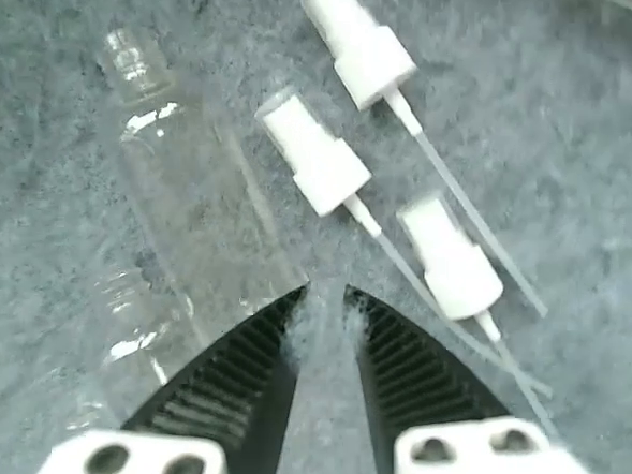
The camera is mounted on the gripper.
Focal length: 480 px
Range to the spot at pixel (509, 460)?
Roughly 2.9 in from the viewpoint.
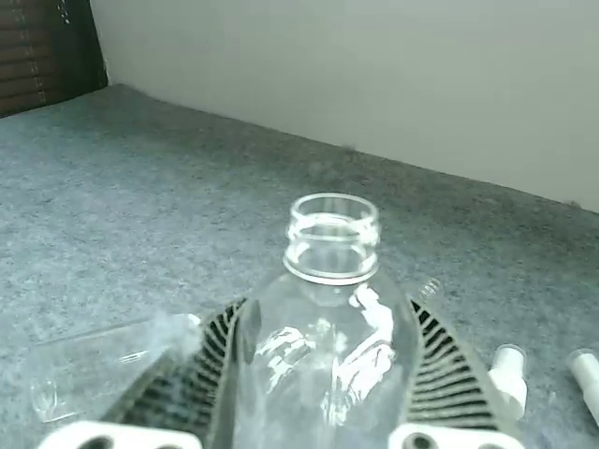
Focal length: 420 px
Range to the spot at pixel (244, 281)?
Roughly 12.7 in from the viewpoint.
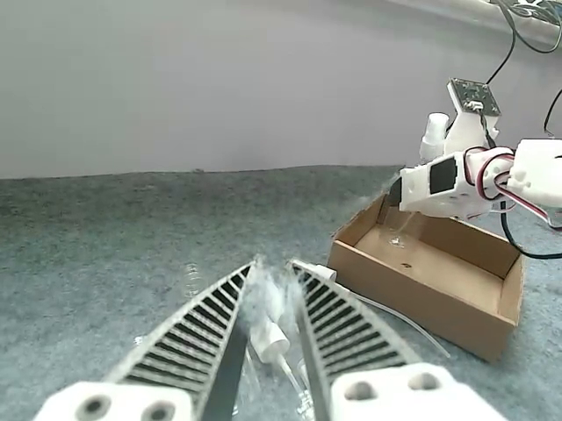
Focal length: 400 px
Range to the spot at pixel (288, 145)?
Roughly 21.8 in from the viewpoint.
